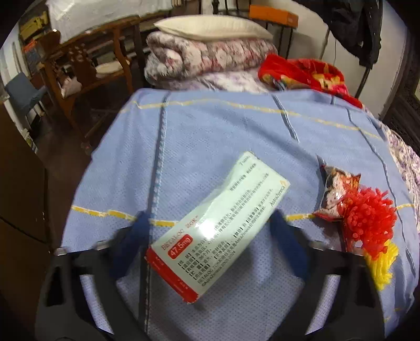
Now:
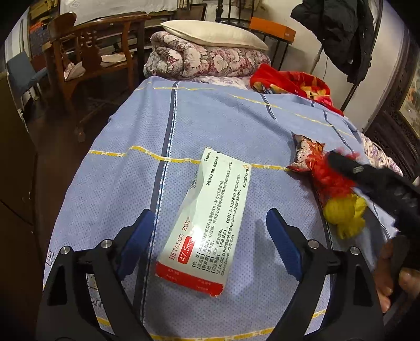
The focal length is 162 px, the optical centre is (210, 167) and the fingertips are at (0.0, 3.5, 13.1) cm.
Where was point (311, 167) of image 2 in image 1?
[343, 213]
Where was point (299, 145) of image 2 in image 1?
[329, 182]
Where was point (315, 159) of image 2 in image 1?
[349, 200]
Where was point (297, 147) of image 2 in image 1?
[327, 183]
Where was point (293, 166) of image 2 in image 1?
[321, 213]
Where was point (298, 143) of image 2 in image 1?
[328, 177]
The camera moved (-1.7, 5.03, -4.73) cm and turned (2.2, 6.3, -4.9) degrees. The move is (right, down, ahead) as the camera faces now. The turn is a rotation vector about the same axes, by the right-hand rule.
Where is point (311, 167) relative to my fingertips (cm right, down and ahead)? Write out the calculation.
Match in image 1: (343, 213)
Lens distortion: too large to triangulate
Estimated depth ≈ 14.8 cm
Right of the camera ≈ 10.7 cm
Down from the camera ≈ -0.1 cm
Offset = (right, down, depth) - fingertips = (10.7, -0.1, 14.8) - (0.0, 3.5, 13.1) = (10.7, -3.6, 1.7) cm
Is that point where the fingertips would close? no
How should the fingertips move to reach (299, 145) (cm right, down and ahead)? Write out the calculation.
Match in image 1: (329, 182)
Lens distortion: too large to triangulate
Estimated depth ≈ 16.6 cm
Right of the camera ≈ 10.3 cm
Down from the camera ≈ -2.5 cm
Offset = (right, down, depth) - fingertips = (10.3, -2.5, 16.6) - (0.0, 3.5, 13.1) = (10.3, -6.0, 3.5) cm
Is that point where the fingertips would close? no
